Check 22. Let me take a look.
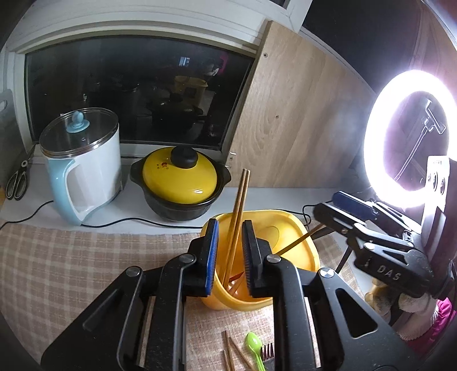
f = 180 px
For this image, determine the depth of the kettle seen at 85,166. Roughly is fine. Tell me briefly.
Close to 201 mm.
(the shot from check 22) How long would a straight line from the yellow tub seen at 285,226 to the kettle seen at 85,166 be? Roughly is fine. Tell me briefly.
It comes to 313 mm.
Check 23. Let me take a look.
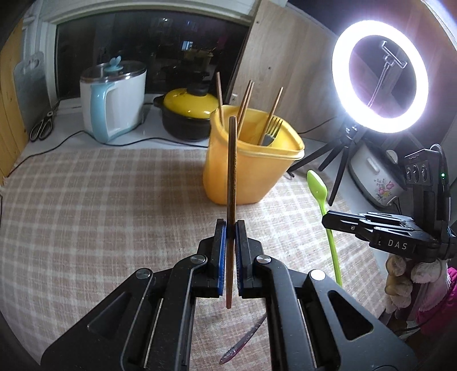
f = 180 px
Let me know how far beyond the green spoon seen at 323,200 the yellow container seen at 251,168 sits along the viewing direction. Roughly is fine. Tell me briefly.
Just about 58 mm.
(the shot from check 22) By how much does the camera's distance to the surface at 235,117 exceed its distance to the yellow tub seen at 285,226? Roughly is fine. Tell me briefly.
About 136 mm further away.
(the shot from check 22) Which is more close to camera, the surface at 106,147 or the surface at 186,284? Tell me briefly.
The surface at 186,284 sits closer.
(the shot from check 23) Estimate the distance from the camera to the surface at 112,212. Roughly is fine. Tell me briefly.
It's roughly 232 mm from the lens.
